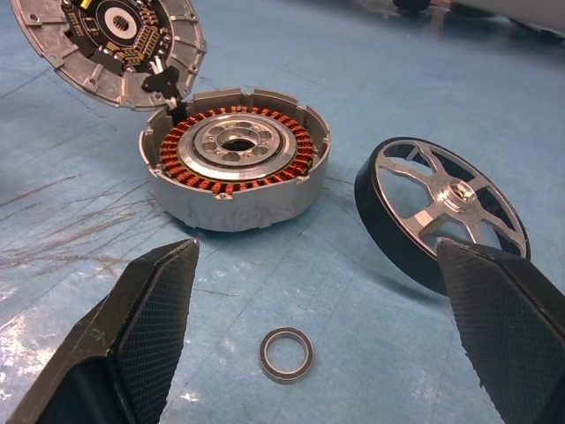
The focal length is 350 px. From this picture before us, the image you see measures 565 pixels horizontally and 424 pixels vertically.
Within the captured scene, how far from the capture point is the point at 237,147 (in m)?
0.205

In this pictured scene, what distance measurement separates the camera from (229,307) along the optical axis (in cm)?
16.5

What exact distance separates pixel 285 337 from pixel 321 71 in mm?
283

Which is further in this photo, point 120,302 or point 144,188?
point 144,188

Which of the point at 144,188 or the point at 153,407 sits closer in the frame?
the point at 153,407

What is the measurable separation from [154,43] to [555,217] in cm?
26.6

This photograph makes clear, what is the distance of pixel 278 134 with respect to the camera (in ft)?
0.665

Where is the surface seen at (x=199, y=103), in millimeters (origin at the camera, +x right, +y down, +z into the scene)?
(-48, -68, 214)

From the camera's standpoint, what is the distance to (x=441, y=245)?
10.0 centimetres

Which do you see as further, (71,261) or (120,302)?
(71,261)

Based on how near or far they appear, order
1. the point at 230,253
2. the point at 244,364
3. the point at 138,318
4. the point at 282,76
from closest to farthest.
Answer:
the point at 138,318
the point at 244,364
the point at 230,253
the point at 282,76

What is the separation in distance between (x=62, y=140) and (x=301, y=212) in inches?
6.93

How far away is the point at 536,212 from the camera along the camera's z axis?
0.738ft

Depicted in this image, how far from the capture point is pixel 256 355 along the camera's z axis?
15.1 cm

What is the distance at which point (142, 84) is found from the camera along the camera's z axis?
0.615 feet

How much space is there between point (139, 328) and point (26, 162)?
21.3cm

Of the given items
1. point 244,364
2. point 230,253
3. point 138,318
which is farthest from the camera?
point 230,253

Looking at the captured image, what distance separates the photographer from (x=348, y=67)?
1.190 ft

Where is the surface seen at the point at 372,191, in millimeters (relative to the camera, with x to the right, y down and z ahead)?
(45, -11, 166)

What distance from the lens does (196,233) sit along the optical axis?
7.41 inches

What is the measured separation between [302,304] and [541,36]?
531 mm

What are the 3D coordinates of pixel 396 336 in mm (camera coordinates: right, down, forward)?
(55, 57, 161)

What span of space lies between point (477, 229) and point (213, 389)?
14.3 centimetres
